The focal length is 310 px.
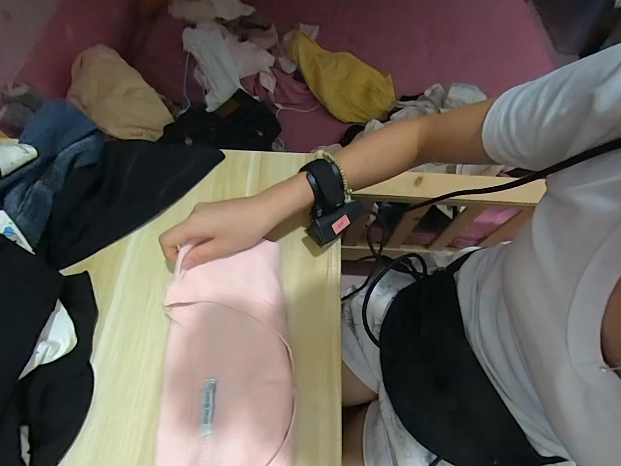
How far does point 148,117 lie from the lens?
73.1 cm

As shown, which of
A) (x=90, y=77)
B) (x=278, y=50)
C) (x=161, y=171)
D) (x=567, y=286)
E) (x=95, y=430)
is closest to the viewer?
(x=567, y=286)

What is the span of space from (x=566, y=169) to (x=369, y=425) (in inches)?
16.34

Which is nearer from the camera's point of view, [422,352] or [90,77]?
[422,352]

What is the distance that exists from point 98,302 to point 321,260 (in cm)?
26.1

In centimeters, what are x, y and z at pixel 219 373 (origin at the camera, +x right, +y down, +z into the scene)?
(-9.2, 14.1, 31.3)

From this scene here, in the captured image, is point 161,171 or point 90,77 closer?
point 161,171

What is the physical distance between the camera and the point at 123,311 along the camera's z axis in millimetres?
352

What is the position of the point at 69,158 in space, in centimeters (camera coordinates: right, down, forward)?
(-29.2, -9.0, 37.7)

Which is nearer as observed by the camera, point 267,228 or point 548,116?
point 548,116

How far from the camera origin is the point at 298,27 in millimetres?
1038

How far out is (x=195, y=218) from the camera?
1.021 feet

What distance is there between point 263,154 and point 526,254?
343 millimetres

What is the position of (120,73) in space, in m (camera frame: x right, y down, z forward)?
(-0.439, -0.369, 0.721)

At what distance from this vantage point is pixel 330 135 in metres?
1.026

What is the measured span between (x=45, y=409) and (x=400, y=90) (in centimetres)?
153.1

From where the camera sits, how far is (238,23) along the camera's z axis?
904mm

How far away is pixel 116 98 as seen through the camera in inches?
27.39

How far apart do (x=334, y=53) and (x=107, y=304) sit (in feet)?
3.346

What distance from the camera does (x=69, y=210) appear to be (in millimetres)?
380

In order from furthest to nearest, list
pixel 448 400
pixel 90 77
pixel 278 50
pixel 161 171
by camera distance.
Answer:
1. pixel 278 50
2. pixel 90 77
3. pixel 161 171
4. pixel 448 400

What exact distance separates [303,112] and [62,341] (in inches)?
34.74

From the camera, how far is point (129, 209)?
1.354 ft
